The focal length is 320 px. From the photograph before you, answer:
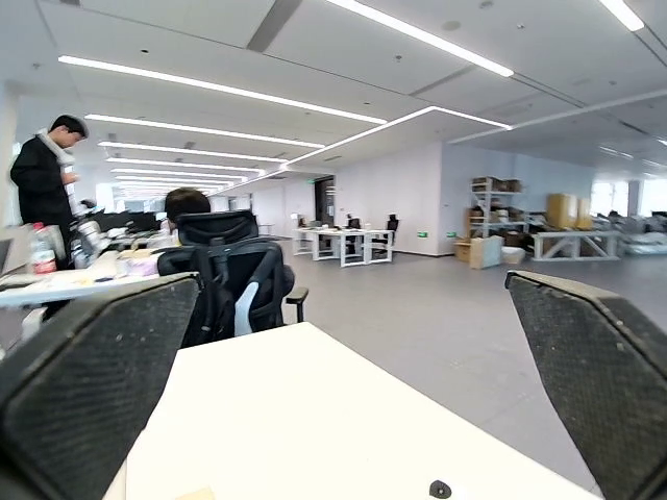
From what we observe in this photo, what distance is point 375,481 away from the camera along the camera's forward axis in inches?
15.73

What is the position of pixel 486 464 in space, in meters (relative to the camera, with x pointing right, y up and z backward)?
(0.183, -0.261, -0.415)

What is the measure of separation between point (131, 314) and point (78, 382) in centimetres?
1.5

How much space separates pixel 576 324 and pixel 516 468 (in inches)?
17.68

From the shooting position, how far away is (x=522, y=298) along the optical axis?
0.296ft

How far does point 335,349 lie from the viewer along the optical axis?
0.778m

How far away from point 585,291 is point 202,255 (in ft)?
4.393

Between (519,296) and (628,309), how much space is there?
31mm

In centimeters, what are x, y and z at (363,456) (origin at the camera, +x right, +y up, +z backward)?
(2.4, -26.6, -43.9)

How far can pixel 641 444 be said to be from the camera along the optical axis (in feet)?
0.183

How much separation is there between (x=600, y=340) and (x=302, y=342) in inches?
31.96

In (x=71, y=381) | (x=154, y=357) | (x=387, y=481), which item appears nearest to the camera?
(x=71, y=381)

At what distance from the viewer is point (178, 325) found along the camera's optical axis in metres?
0.088

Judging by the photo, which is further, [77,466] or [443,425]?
[443,425]

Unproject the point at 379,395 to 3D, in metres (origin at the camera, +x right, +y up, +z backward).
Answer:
(0.063, -0.240, -0.581)

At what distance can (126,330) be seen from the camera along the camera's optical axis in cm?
6.5

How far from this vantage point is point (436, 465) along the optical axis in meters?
0.419

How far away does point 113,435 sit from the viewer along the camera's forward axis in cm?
6.5

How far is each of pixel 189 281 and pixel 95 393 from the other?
0.130 ft

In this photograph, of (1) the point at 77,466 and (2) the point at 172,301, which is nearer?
(1) the point at 77,466

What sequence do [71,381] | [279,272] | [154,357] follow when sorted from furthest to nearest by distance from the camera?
1. [279,272]
2. [154,357]
3. [71,381]

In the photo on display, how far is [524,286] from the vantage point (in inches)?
3.47

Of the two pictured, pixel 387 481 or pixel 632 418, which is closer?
pixel 632 418
